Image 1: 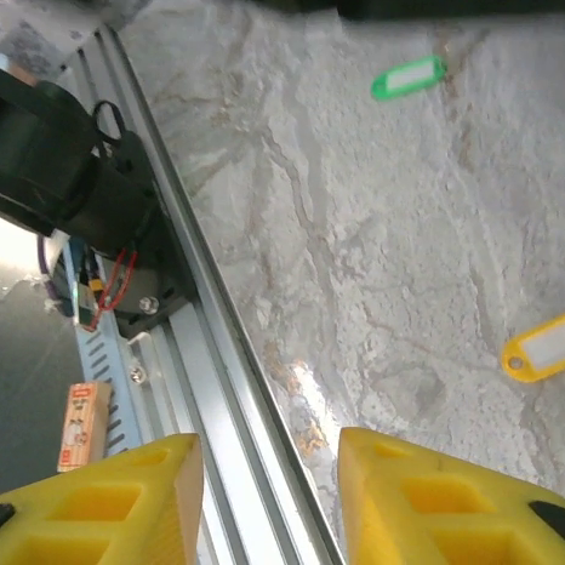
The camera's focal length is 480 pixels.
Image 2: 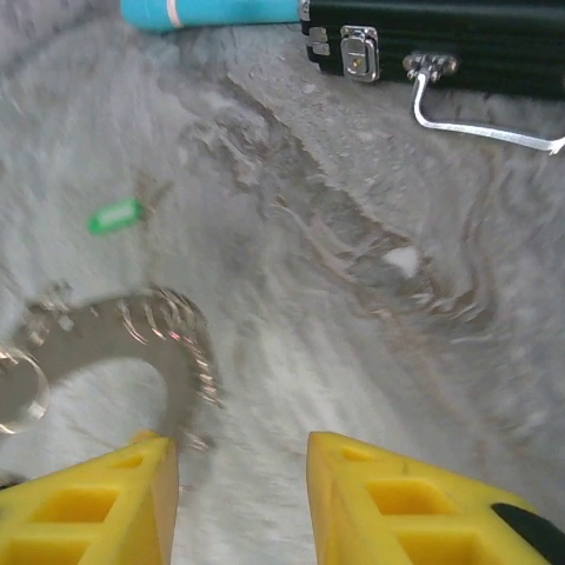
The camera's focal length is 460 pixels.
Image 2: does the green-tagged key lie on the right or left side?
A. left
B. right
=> A
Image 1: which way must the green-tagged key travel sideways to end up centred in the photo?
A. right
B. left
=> B
